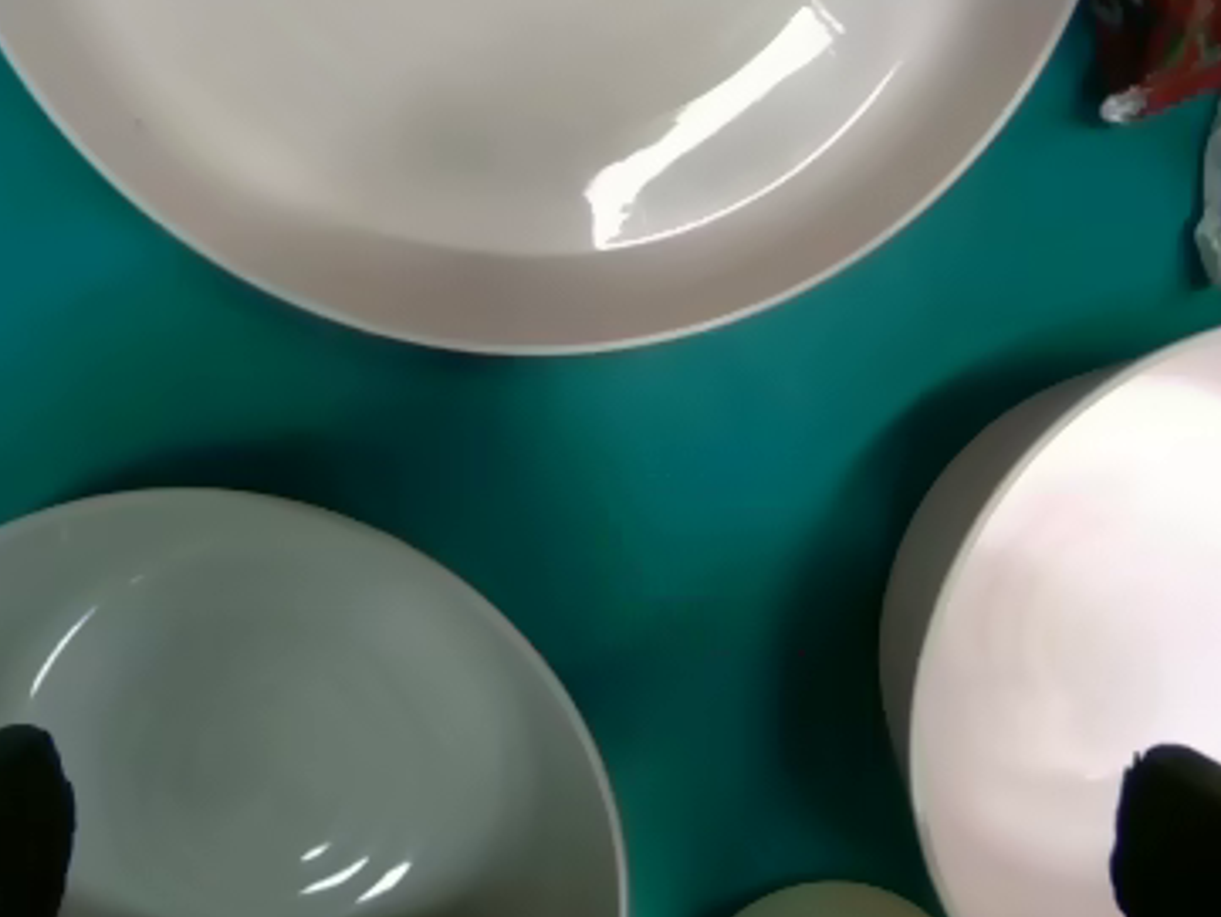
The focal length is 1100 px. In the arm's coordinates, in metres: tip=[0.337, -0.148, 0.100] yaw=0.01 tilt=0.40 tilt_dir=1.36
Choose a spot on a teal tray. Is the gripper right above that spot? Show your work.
Teal tray: at (667, 488)
Going straight down, the gripper lands at: (541, 555)
Error right in the image ≈ 0.023 m
Error up in the image ≈ 0.012 m
Image right, in the arm's axes = (cos(yaw), sin(yaw)) = (cos(0.01), sin(0.01)) = (1.000, 0.010)
Image up, in the arm's axes = (-sin(yaw), cos(yaw)) = (-0.010, 1.000)
Move = error right × image right + error up × image up = 0.023 × (1.000, 0.010) + 0.012 × (-0.010, 1.000) = (0.023, 0.012) m
New position = tip + move = (0.337, -0.148) + (0.023, 0.012) = (0.360, -0.136) m
Distance to move = √(0.023² + 0.012²) = 0.026 m
Lined up (within 0.02 m)? 0.026 ≥ 0.02, so no
